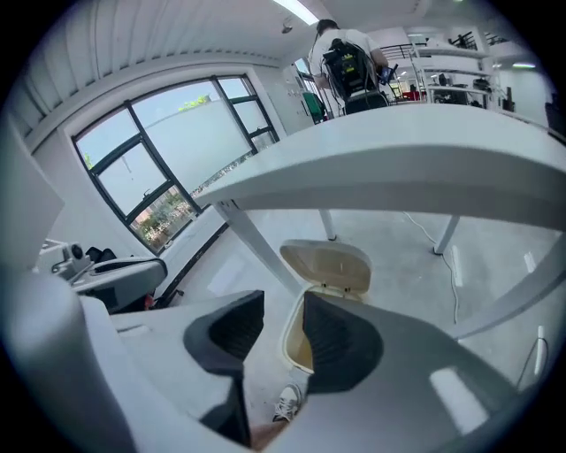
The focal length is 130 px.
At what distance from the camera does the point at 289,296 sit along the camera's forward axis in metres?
0.753

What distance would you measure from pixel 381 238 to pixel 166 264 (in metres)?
2.253

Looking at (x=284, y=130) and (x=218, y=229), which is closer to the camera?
(x=218, y=229)

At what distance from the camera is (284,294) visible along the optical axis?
30.81 inches

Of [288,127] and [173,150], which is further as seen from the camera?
[288,127]

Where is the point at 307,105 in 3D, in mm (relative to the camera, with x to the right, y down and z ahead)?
(585, -2988, 2620)

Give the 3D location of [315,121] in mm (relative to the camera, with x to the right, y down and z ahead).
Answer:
(910, -3016, 3220)

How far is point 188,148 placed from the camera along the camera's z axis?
64.10 inches

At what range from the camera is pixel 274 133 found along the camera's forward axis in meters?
2.846

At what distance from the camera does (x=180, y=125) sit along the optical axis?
1.453m

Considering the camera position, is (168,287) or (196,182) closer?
(168,287)

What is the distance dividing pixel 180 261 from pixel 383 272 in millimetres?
2101

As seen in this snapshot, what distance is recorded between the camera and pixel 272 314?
0.717m

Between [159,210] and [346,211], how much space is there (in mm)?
2285

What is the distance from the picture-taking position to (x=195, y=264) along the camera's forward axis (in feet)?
5.170

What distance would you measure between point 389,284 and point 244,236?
730 millimetres

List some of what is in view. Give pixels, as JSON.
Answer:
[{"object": "trash bin", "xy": [297, 345]}]

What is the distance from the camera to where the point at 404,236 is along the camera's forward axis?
680 mm
